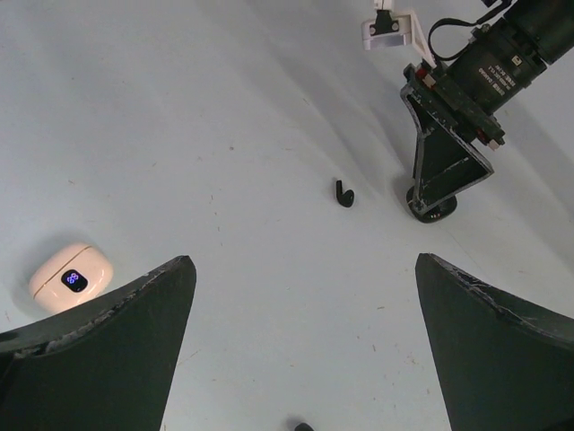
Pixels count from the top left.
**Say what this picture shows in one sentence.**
Robot grippers are working over a pale surface with a small pinkish-white case and a few small black items on it.

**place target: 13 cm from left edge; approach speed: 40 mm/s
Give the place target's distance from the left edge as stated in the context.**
The place target is 13 cm from the left edge.

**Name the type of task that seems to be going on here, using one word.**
Manipulation

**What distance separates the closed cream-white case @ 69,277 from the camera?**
The distance between the camera and the closed cream-white case @ 69,277 comes out to 295 mm.

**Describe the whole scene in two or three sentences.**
A pale, smooth surface holds a small pinkish-white rounded case with a dark oval on it at the left, and a small black item shaped like an earbud near the middle. Another robot arm with a black gripper reaches in from the top right, its tip over a round black object. Two dark gripper fingers show at the bottom left and right, with a bit of another dark object at the bottom edge.

